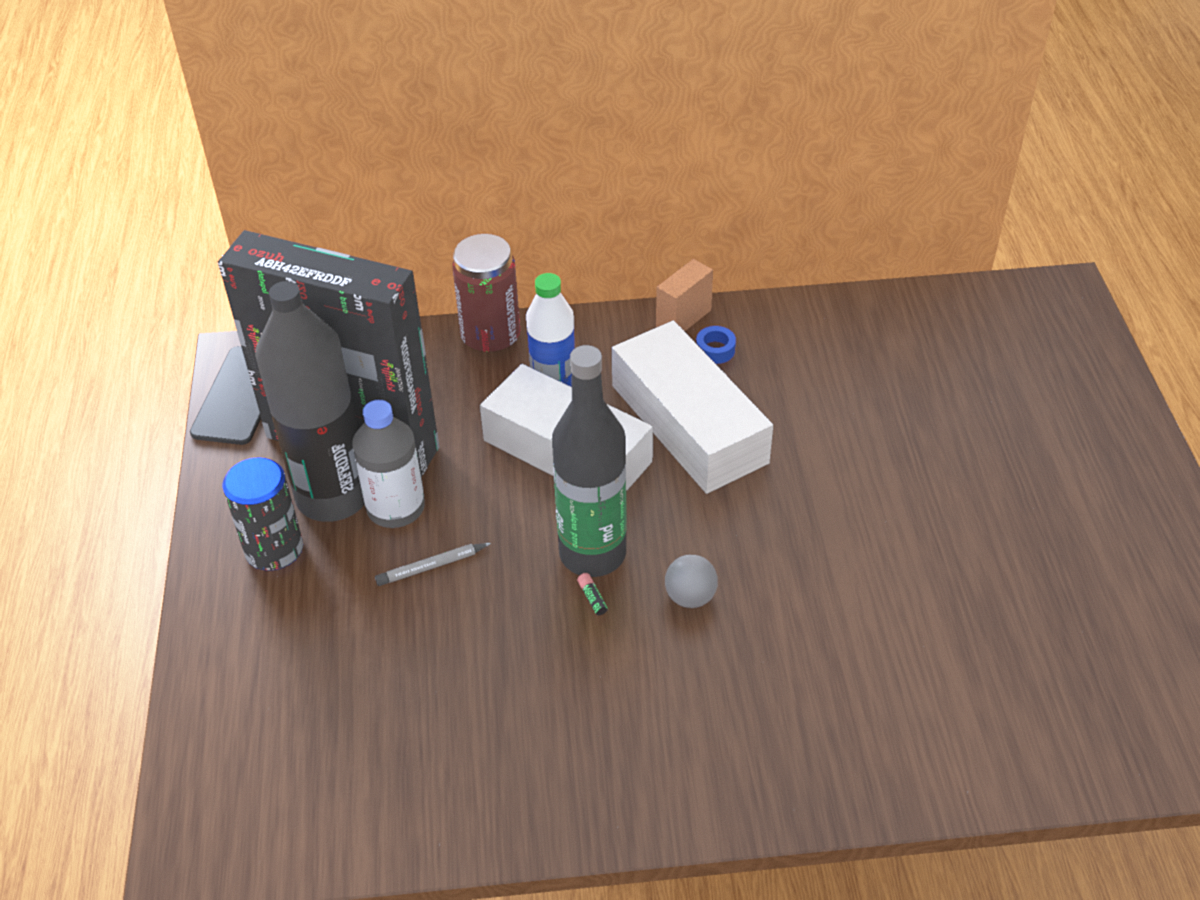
1. Is distance camera to the phone seen at (229,405) smaller than 0.9 meters?
No.
2. How far is the bottle seen at (310,406) to the phone seen at (229,405)? Reply in plain English.
Close to 0.30 meters.
3. How far from the camera would you say the marker seen at (429,563) is? Reply in plain English.
I'd estimate 1.58 meters.
4. The surface at (1149,843) is how far from the marker seen at (429,563)? Reply in plain English.
Around 1.21 meters.
5. Pick the farther one: the bottle seen at (310,406) or the surface at (999,374). Reply in plain English.
The surface at (999,374) is deeper.
6. the depth at the surface at (213,33)? Reply in plain English.
Maybe 1.91 meters.
7. Distance, the surface at (287,457) to the surface at (402,350)? Reply in plain English.
Approximately 0.18 meters.
